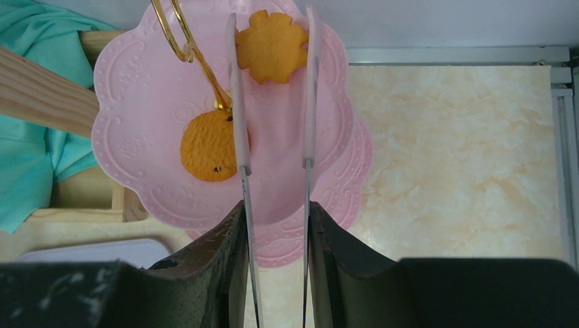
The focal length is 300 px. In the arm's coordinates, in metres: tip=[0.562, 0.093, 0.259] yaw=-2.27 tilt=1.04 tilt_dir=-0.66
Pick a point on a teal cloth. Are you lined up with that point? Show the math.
Teal cloth: at (45, 154)
Spot straight below the gripper: (284, 207)
Error right in the image ≈ -0.320 m
Error up in the image ≈ 0.072 m
Image right, in the arm's axes = (cos(yaw), sin(yaw)) = (cos(-2.27), sin(-2.27)) = (-0.644, -0.765)
Image up, in the arm's axes = (-sin(yaw), cos(yaw)) = (0.765, -0.644)
Move = error right * image right + error up * image up = -0.320 * (-0.644, -0.765) + 0.072 * (0.765, -0.644) = (0.261, 0.198) m
New position = tip + move = (0.562, 0.093) + (0.261, 0.198) = (0.823, 0.291) m
Length of the move = sqrt(0.261^2 + 0.198^2) = 0.328 m
Lined up (within 0.02 m)? 0.328 >= 0.02, so no
